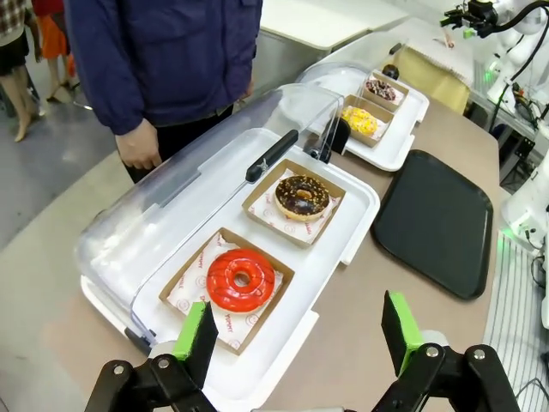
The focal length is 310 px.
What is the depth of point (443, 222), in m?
0.586
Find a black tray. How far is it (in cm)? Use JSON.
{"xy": [433, 222], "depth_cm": 58.1}
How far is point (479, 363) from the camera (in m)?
0.078
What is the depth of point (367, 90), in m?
0.797
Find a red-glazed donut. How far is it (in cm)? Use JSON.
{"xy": [243, 298], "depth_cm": 39.3}
